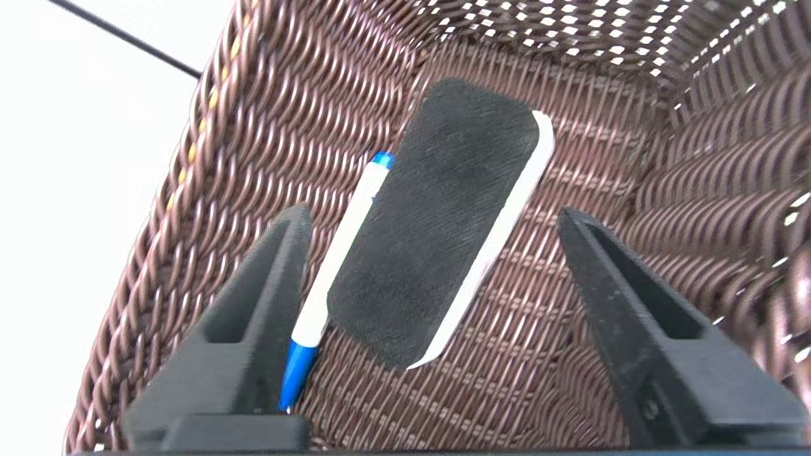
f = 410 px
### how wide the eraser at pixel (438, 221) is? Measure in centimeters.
Around 6.0 cm

